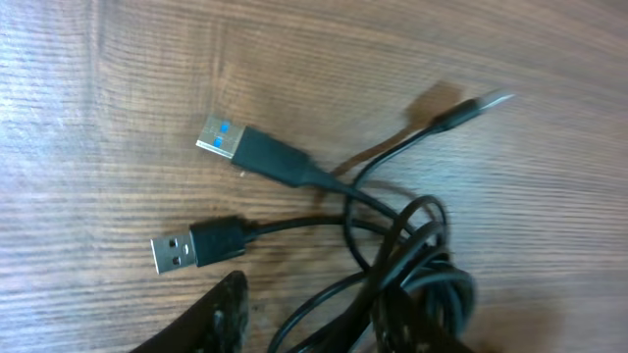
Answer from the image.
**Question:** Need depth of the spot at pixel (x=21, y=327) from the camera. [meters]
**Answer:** Estimated at 0.101 m.

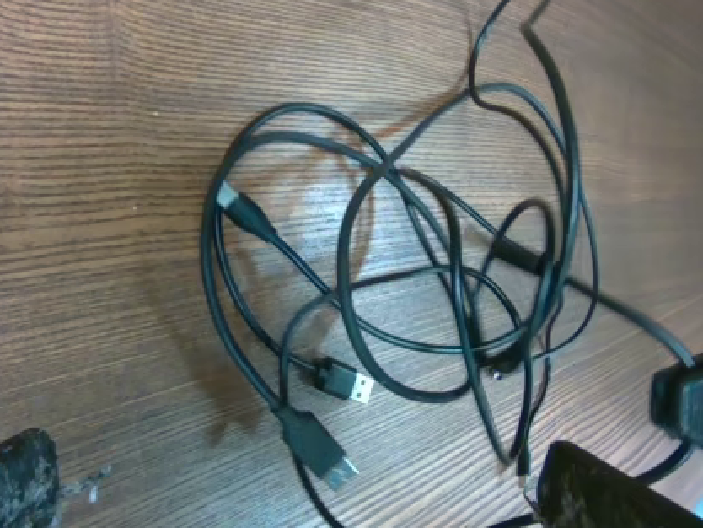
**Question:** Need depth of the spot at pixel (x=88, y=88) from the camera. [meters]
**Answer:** Estimated at 0.163 m.

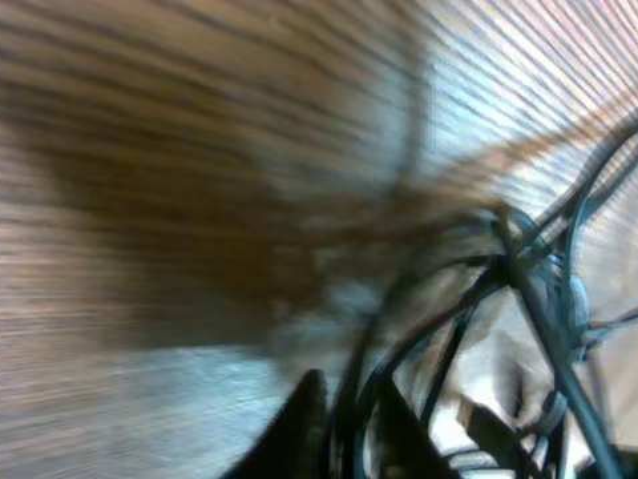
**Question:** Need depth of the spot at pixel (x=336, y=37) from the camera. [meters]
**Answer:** Estimated at 0.071 m.

